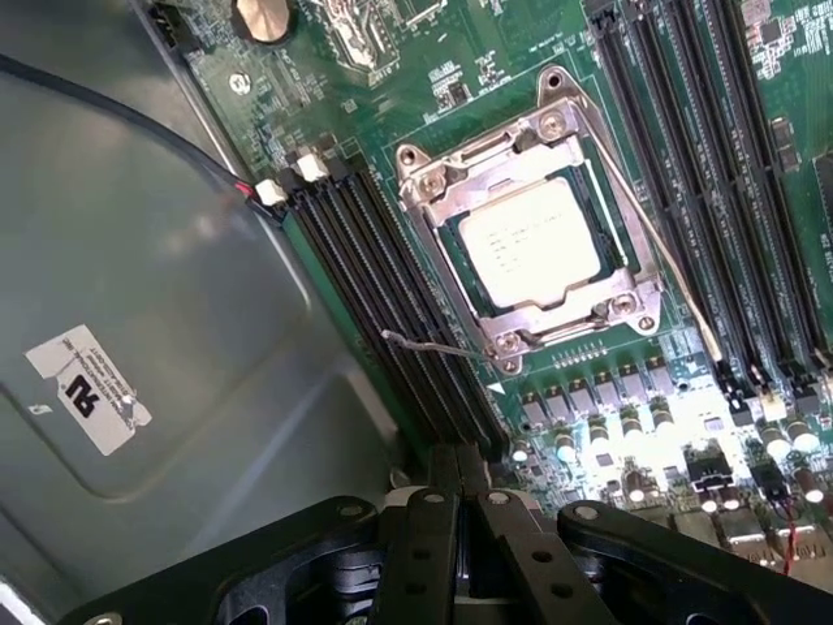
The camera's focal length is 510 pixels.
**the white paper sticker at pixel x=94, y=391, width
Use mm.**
About 15 millimetres across.

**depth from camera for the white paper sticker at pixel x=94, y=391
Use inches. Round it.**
The camera is 5 inches from the white paper sticker at pixel x=94, y=391.

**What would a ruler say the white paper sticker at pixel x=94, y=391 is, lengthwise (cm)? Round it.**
Around 3 centimetres long.

